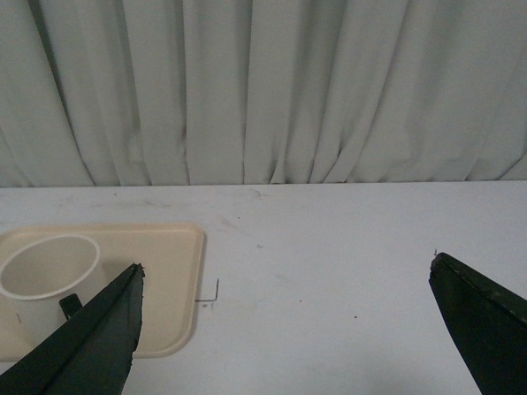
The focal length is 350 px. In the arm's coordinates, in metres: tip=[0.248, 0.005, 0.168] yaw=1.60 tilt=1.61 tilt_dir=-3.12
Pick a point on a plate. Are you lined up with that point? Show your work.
Plate: at (169, 272)
Going straight down, the gripper lands: below the image
Error right in the image ≈ -0.113 m
Error up in the image ≈ 0.282 m
Image right, in the arm's axes = (cos(yaw), sin(yaw)) = (cos(1.60), sin(1.60)) = (-0.029, 1.000)
Image up, in the arm's axes = (-sin(yaw), cos(yaw)) = (-1.000, -0.029)
Move = error right · image right + error up · image up = -0.113 · (-0.029, 1.000) + 0.282 · (-1.000, -0.029) = (-0.279, -0.121) m
New position = tip + move = (0.248, 0.005) + (-0.279, -0.121) = (-0.031, -0.116) m
Length of the move = √((-0.279)² + (-0.121)²) = 0.304 m
Lined up (within 0.02 m)? 0.304 ≥ 0.02, so no
